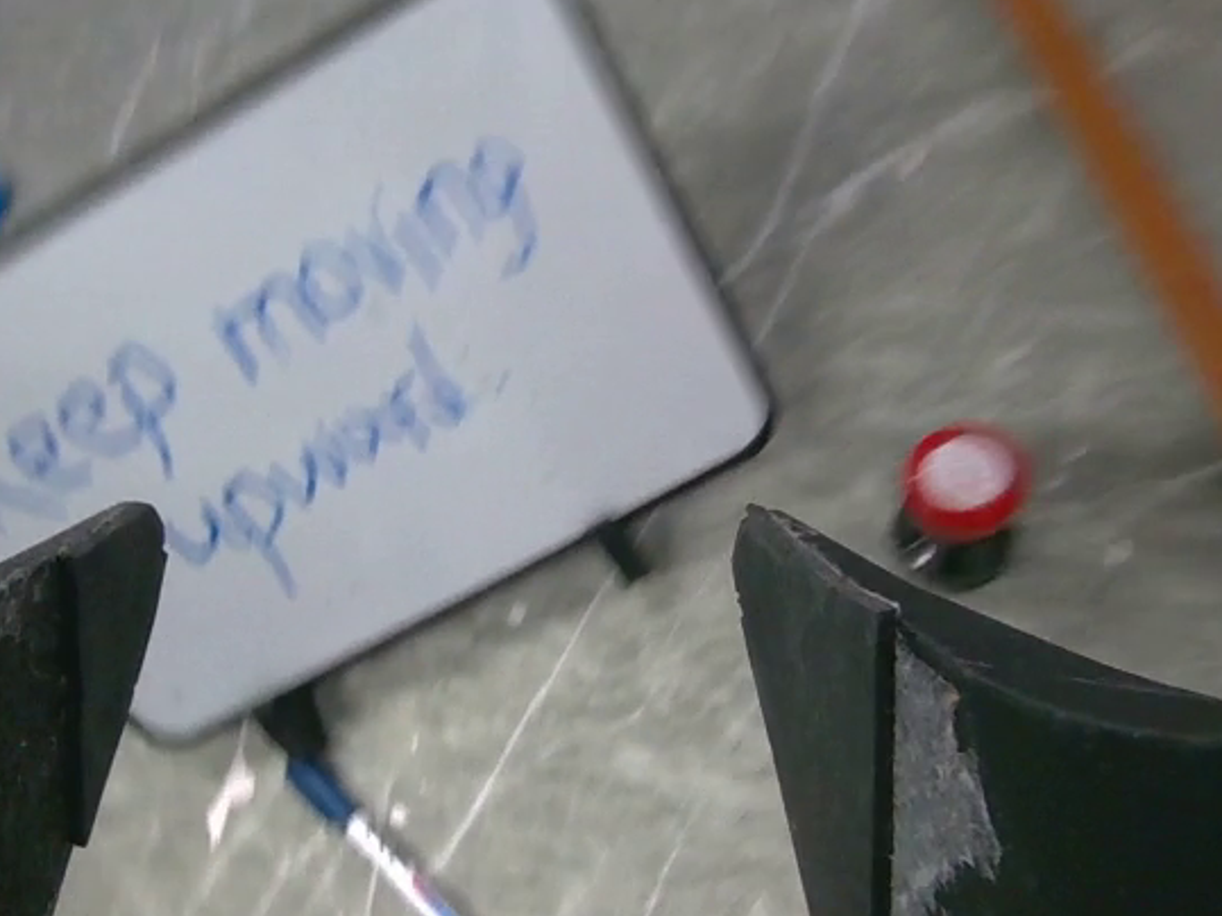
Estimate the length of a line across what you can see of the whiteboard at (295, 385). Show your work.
Physical size ~ 20.4 cm
Endpoints: (168, 144), (418, 620)
Size in the image = sqrt((418 - 168)**2 + (620 - 144)**2) = 538 px
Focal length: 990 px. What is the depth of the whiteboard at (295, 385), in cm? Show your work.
Distance = focal length * physical size / size in the image = 990 * 20.4 / 538 = 37.5 cm
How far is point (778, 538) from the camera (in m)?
0.127
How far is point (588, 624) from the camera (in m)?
0.407
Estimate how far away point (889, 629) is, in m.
0.094
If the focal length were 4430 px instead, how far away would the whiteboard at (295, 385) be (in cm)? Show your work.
Distance = focal length * physical size / size in the image = 4430 * 20.4 / 538 = 168.0 cm
